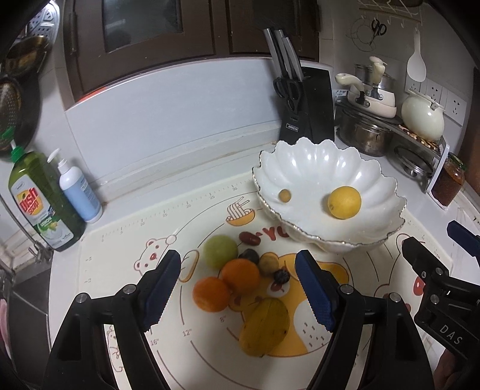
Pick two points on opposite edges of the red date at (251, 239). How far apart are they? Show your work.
Actual size: about 3.4 cm
Edge pixels: (238, 235), (260, 242)
Size in the image = sqrt((260 - 238)^2 + (242 - 235)^2) = 23 px
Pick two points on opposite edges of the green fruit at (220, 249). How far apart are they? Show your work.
Actual size: about 4.8 cm
Edge pixels: (204, 260), (234, 240)
Size in the image = sqrt((234 - 204)^2 + (260 - 240)^2) = 36 px
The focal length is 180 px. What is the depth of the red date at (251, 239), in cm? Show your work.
Depth = focal length * actual size / size in the image = 180 * 3.4 / 23 = 26.6 cm
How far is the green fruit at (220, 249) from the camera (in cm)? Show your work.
Depth = focal length * actual size / size in the image = 180 * 4.8 / 36 = 24.0 cm
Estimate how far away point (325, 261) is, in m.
0.245
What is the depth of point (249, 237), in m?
0.270
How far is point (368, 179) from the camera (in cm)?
32.1
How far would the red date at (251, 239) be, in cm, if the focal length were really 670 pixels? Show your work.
Depth = focal length * actual size / size in the image = 670 * 3.4 / 23 = 99.0 cm
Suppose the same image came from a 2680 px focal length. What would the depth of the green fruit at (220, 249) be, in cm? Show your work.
Depth = focal length * actual size / size in the image = 2680 * 4.8 / 36 = 357.3 cm
